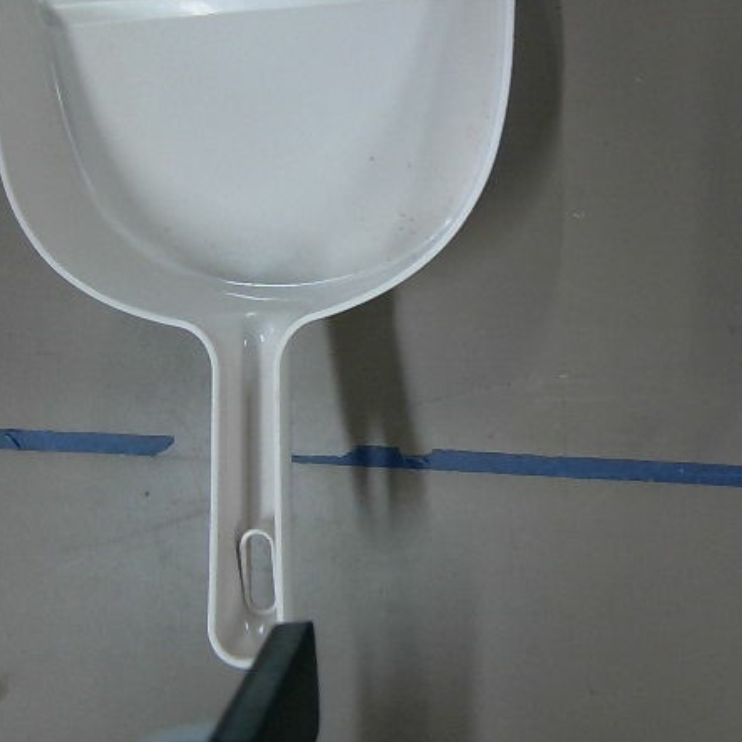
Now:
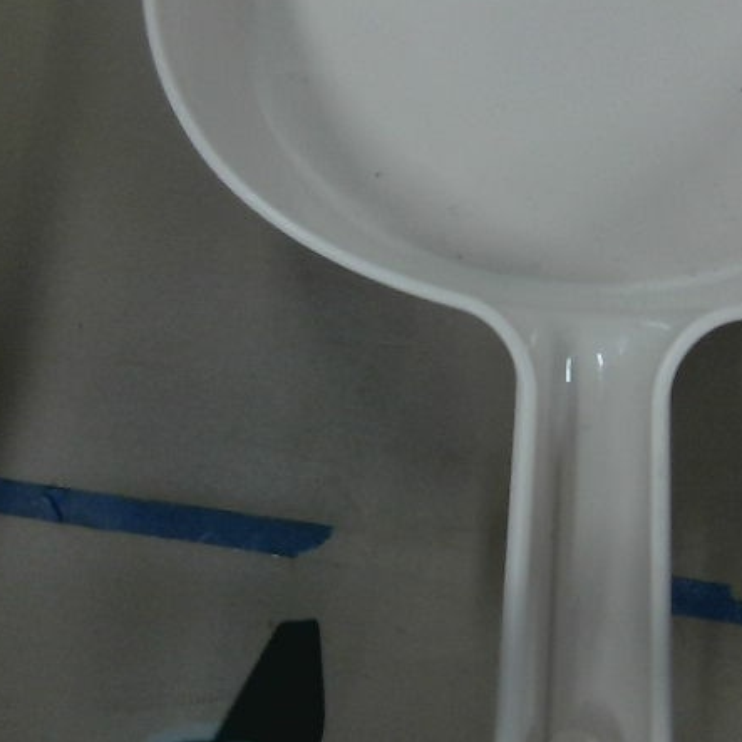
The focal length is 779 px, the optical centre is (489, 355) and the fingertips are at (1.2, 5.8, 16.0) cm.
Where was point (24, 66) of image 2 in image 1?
out of view
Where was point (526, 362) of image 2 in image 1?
[214, 352]
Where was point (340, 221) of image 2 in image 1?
[148, 264]
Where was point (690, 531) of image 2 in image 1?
[373, 418]
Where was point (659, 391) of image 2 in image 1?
[276, 358]
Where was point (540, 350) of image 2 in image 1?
[229, 340]
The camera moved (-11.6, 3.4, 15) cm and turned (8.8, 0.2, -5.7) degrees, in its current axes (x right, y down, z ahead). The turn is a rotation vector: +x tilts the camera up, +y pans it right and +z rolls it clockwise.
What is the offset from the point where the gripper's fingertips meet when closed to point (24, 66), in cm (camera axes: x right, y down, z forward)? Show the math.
Same point in image 1: out of view, so can't triangulate
Depth by eye ≈ 23.0 cm
Right of the camera = (x - centre x) · depth / focal length = (24 - 489) · 23.0 / 779 = -13.7 cm
Down from the camera = (y - centre y) · depth / focal length = (66 - 355) · 23.0 / 779 = -8.5 cm
Offset = (right, down, depth) - fingertips = (-13.7, -8.5, 23.0) - (1.2, 5.8, 16.0) = (-14.9, -14.3, 7.0) cm
Would the fingertips close on that exact spot? no
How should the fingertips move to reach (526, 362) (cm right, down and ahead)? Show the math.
Same point in image 1: (214, 352)
Lens distortion: small
Without the rotation = (214, 352) rotated by (-8.8, -0.2, 5.7) degrees = (204, 444)
Parallax in x = 204 - 526 = -322 px
Pixels from centre = 204 - 489 = -285 px
Depth = (focal length · move right - pixels from centre · move ahead) / parallax = (779 · (-11.6) - (-285) · 15) / (-322) = (-9036.4 - (-4275)) / (-322) = -4761.4 / (-322) = 14.8 cm
Right of the camera = (x - centre x) · depth / focal length = (526 - 489) · 14.8 / 779 = 0.7 cm
Down from the camera = (y - centre y) · depth / focal length = (362 - 355) · 14.8 / 779 = 0.1 cm
Offset = (right, down, depth) - fingertips = (0.7, 0.1, 14.8) - (1.2, 5.8, 16.0) = (-0.5, -5.7, -1.2) cm
Would the fingertips close on that exact spot? no
